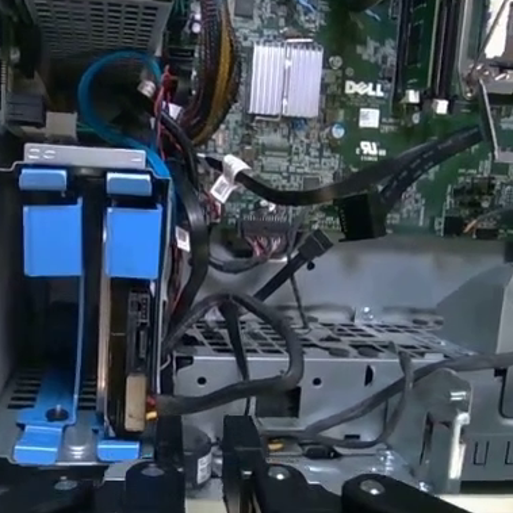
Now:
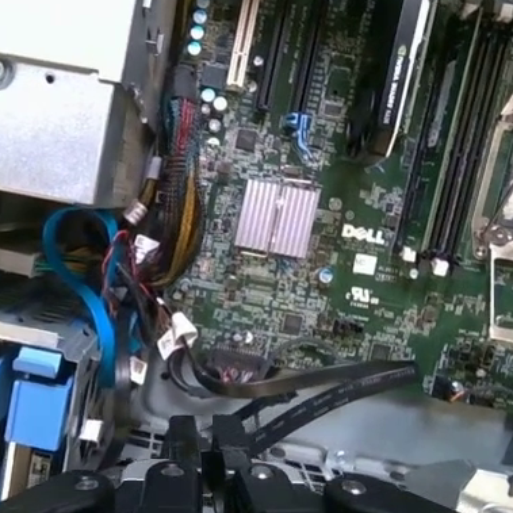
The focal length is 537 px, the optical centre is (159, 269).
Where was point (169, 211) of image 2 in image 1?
[207, 51]
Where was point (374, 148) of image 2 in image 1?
out of view
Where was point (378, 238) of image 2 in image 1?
[378, 91]
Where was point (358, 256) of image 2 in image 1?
[362, 111]
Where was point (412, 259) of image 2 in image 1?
[416, 100]
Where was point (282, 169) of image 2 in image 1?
[281, 33]
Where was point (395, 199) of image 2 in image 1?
[389, 51]
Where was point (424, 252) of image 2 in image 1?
[426, 92]
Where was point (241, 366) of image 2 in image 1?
[269, 233]
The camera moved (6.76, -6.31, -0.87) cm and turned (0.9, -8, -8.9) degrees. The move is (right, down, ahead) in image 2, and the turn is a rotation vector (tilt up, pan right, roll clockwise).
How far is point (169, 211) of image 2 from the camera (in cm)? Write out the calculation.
Match in image 1: (207, 51)
Lens distortion: small
Without the rotation = (207, 51) rotated by (-0.9, 8, 8.9) degrees = (317, 71)
Parallax in x = 317 - 169 = 148 px
Pixels from centre = 317 - 159 = 158 px
Depth = (focal length · move right - pixels from centre · move ahead) / parallax = (537 · 6.76 - 158 · (-0.87)) / 148 = (3630.12 - (-137.46)) / 148 = 3767.58 / 148 = 25.5 cm
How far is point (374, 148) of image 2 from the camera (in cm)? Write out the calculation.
Match in image 1: out of view, so can't triangulate
Depth by eye ≈ 25.4 cm
